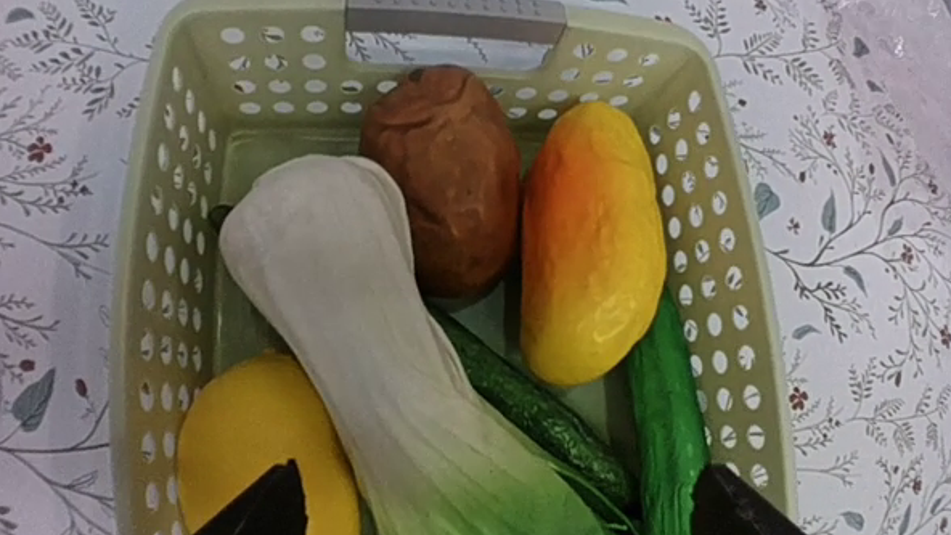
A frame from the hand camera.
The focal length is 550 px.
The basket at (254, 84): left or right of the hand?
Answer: left
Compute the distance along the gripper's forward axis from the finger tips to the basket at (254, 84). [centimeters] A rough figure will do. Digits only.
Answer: 14
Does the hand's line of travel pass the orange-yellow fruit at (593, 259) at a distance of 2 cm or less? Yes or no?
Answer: no
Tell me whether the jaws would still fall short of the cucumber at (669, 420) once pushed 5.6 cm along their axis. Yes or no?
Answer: yes
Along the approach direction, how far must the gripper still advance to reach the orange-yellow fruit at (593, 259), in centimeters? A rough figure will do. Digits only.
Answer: 10
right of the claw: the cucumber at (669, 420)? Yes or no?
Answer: yes
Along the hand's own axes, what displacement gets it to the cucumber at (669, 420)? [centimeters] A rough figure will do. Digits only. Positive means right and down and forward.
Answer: 6, 6, 8
